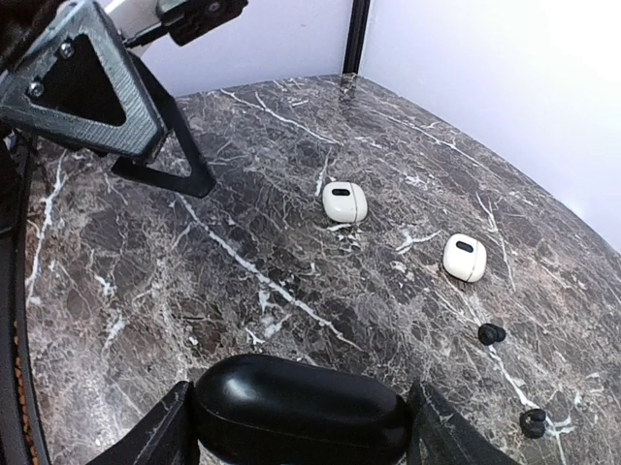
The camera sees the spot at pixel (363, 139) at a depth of 48 cm.
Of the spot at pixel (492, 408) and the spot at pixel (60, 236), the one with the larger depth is the spot at pixel (60, 236).
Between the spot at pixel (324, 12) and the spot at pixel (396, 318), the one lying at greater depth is the spot at pixel (324, 12).
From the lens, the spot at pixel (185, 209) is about 33 cm away.
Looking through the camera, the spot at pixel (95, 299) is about 24 cm away.
